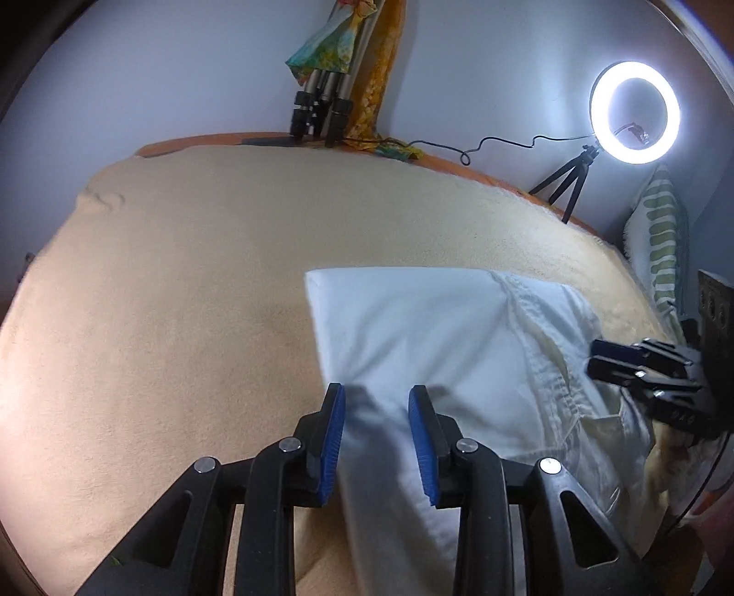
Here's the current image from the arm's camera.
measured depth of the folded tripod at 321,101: 0.290 meters
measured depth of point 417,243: 0.228 meters
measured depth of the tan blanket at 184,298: 0.139 meters
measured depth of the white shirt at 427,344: 0.151 meters
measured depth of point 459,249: 0.242 meters
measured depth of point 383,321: 0.154 meters
